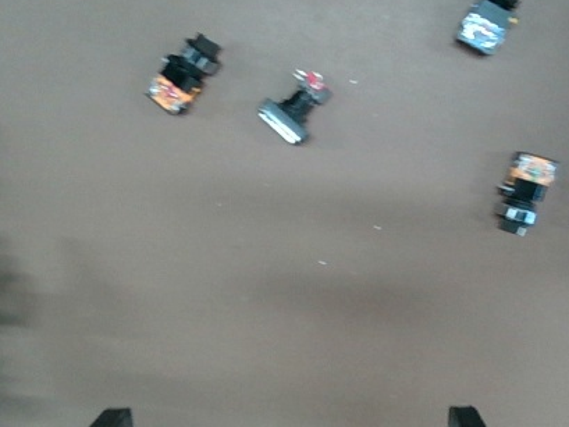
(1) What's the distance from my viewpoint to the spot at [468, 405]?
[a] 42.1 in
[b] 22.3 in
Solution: [b]
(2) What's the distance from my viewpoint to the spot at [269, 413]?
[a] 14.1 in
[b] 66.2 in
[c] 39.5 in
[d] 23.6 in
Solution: [d]
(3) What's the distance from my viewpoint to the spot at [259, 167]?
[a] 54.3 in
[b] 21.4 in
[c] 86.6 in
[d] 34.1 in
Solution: [b]
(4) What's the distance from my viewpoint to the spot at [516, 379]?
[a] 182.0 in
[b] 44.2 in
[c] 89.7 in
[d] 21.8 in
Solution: [d]
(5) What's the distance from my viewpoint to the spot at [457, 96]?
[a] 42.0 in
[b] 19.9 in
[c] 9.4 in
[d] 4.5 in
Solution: [b]
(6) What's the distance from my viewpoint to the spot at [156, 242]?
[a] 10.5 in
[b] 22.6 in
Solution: [b]
